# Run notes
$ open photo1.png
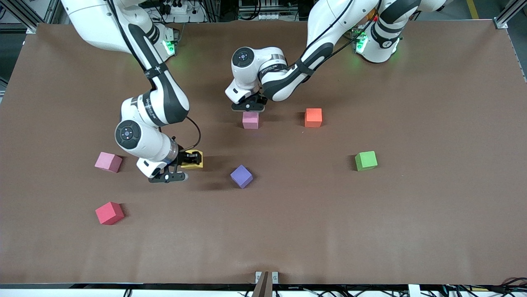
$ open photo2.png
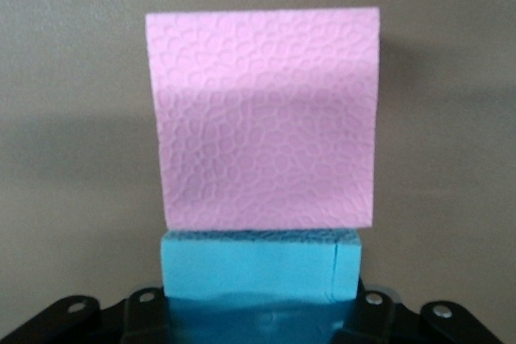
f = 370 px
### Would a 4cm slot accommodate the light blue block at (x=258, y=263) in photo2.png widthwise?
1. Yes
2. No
1

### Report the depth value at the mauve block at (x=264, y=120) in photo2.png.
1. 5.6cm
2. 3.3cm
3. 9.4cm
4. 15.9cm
3

